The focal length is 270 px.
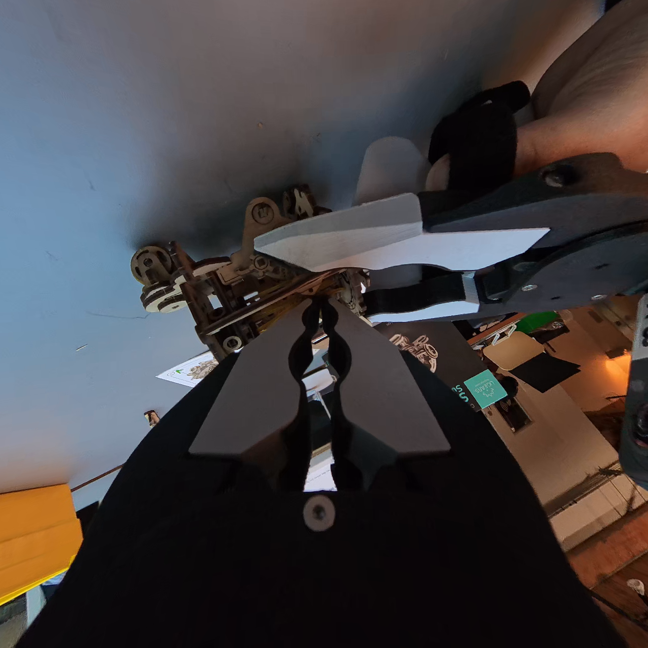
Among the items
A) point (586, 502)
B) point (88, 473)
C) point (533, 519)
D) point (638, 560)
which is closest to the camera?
point (533, 519)

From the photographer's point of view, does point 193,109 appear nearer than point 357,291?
Yes

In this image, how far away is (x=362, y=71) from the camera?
11.6 cm

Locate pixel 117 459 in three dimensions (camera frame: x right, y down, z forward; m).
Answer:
(-0.308, 0.202, 0.406)

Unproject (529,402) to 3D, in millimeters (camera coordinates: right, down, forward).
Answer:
(3318, 1275, 4399)

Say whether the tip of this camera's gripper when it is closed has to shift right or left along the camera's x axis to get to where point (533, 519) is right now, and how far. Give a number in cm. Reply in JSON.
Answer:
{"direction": "right", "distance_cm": 4.2}

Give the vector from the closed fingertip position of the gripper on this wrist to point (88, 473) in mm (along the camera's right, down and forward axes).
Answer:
(-344, 233, 246)

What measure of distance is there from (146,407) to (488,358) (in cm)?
222.9

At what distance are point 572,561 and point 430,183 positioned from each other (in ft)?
17.348

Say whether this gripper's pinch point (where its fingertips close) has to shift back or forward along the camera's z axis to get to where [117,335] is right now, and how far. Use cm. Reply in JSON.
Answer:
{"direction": "forward", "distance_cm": 3.1}

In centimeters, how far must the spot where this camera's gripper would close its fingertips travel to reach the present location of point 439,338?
30.6

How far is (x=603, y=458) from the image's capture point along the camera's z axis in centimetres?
400.4

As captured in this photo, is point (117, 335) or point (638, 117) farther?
point (117, 335)

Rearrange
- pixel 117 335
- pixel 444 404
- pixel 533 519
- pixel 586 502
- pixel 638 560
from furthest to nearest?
pixel 586 502, pixel 638 560, pixel 117 335, pixel 444 404, pixel 533 519

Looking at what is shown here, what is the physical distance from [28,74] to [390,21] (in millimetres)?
123

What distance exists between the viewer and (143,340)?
20.0cm

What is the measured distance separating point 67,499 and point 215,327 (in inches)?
18.39

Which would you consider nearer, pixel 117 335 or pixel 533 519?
pixel 533 519

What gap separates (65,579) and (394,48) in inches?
7.39

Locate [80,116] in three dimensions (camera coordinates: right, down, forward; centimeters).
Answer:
(-8.0, -6.8, 9.0)

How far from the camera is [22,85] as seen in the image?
0.259 ft

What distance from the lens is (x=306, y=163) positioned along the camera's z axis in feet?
0.462

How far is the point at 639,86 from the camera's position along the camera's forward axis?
0.278 feet

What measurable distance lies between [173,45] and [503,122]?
109 millimetres

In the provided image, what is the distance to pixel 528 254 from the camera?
4.17 inches

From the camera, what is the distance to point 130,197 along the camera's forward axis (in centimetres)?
11.7

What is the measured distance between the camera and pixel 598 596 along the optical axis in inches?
113.92
